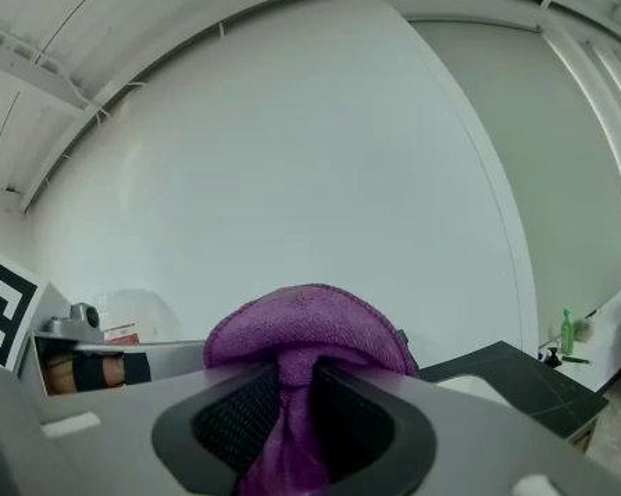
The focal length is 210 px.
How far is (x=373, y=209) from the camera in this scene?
734 millimetres

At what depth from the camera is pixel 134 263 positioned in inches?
37.77

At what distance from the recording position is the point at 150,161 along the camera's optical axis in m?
0.97

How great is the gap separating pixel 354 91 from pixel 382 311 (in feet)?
2.95

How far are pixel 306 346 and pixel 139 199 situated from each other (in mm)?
1339

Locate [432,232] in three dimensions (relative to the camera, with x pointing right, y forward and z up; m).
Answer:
(0.435, 0.689, 0.057)

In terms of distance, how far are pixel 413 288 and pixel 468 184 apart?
447 millimetres

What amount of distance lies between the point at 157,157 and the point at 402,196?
1.24 m

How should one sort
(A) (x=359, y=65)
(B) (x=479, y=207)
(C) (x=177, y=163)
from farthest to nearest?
(C) (x=177, y=163) > (A) (x=359, y=65) > (B) (x=479, y=207)

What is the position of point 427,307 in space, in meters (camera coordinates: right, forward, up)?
(0.417, 0.677, -0.210)

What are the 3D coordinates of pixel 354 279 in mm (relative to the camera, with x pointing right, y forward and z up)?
(159, 733, -114)

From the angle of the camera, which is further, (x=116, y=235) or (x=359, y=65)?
(x=116, y=235)

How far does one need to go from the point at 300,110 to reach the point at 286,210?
44.4 centimetres

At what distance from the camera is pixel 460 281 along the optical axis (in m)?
0.66

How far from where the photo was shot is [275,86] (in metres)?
0.84

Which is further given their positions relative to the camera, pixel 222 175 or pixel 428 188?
pixel 222 175

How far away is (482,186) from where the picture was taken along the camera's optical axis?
2.136ft

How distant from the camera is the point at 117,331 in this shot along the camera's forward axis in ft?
2.28

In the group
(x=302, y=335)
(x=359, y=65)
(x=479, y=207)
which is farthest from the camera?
(x=359, y=65)

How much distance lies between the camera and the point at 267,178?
0.81 metres

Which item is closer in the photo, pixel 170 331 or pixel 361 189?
pixel 361 189

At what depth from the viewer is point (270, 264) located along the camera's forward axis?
0.79 metres

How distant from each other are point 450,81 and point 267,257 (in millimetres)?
1103
